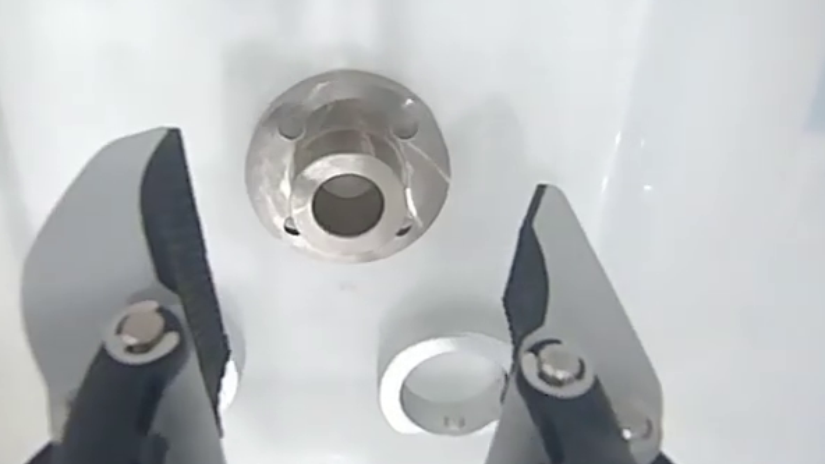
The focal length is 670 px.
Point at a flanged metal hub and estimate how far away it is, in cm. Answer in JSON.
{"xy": [291, 142], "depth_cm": 17.6}
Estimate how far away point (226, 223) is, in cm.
20.2
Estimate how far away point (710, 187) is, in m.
0.195
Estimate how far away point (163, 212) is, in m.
0.116
